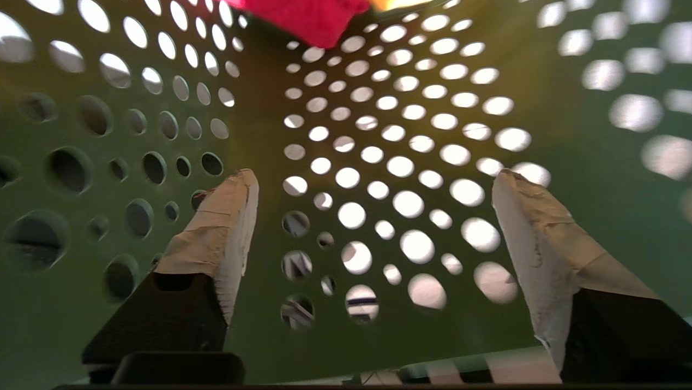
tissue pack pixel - not in view
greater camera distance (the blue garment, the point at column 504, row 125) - blue garment not found
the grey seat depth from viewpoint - no grey seat in this image
